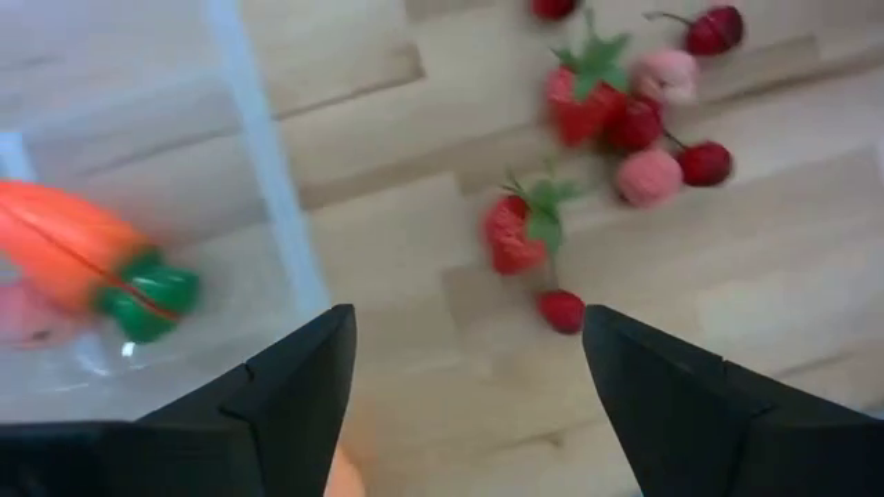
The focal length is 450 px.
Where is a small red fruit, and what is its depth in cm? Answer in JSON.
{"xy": [633, 133], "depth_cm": 19.2}
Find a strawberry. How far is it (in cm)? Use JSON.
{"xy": [587, 82], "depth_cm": 17.8}
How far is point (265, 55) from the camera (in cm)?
20.4
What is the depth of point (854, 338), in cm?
21.5
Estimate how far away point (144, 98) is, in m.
0.203
